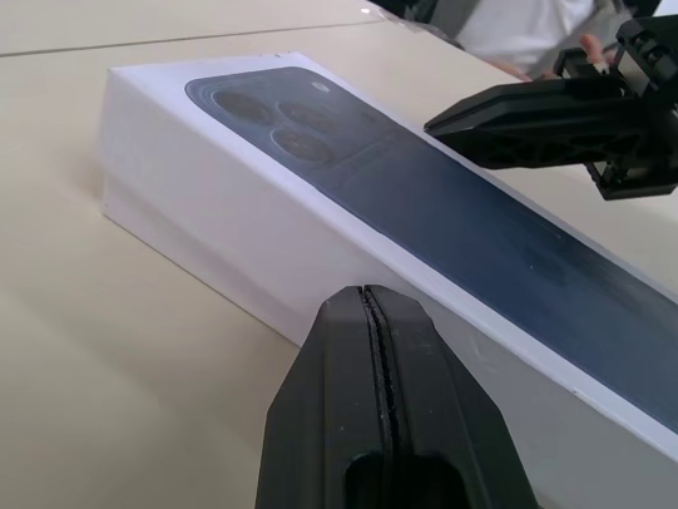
### Checking: how far is the spot at (608, 88) from my camera right now (cm)?
The spot at (608, 88) is at a depth of 17.7 cm.

### Let me know the depth of the spot at (396, 238). In cm, please.
The camera is separated from the spot at (396, 238) by 10.6 cm.

### How far into the scene is the spot at (450, 167), counting from the camera (cm)?
The picture puts the spot at (450, 167) at a depth of 16.5 cm.

### Determine whether the spot at (357, 277) is positioned at a distance of less than 20 cm from the camera.
yes

